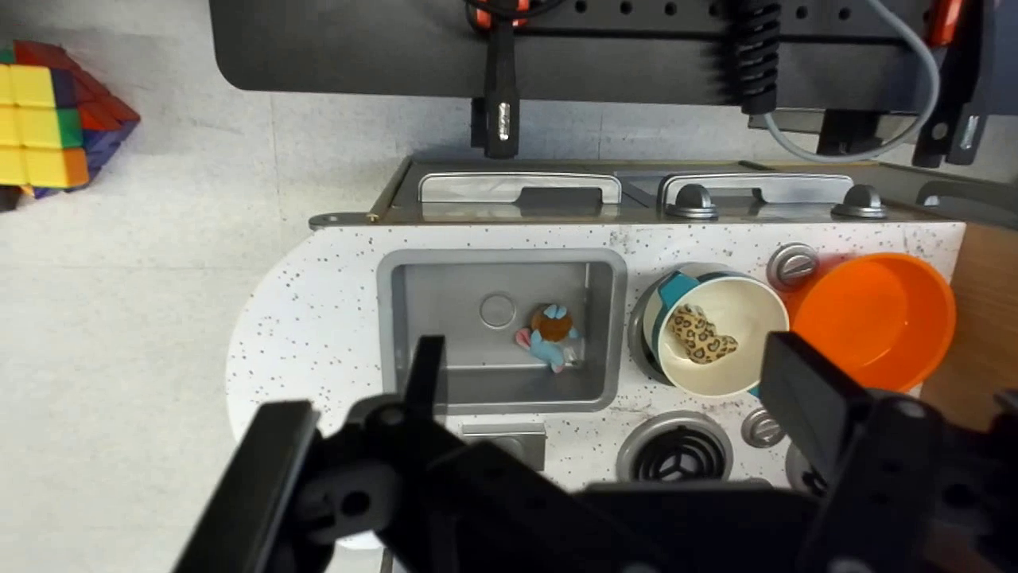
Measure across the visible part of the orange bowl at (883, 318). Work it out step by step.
True size ~ 13.5 cm
Edges: (826, 271), (942, 361)
Apparent size = sqrt((942 - 826)**2 + (361 - 271)**2) = 147 px
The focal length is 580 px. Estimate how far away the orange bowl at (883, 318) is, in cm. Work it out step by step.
Depth = focal length * true size / apparent size = 580 * 13.5 / 147 = 53.3 cm
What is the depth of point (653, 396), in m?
0.631
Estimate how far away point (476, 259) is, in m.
0.593
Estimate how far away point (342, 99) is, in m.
1.115
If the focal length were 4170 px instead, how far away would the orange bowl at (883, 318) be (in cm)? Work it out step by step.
Depth = focal length * true size / apparent size = 4170 * 13.5 / 147 = 383.0 cm
